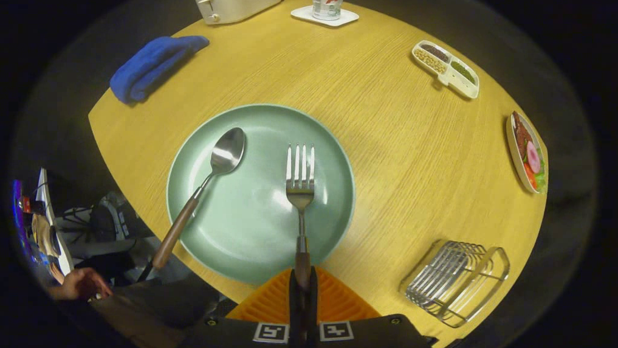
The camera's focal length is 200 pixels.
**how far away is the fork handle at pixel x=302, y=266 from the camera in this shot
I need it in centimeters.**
around 11.8 cm

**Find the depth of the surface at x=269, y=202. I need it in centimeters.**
around 19.0 cm

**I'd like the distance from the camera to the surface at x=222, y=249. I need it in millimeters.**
around 174 mm

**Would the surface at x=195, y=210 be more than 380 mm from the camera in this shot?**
no

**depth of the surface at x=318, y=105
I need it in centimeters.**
around 23.0 cm

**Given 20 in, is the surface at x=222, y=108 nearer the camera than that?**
yes

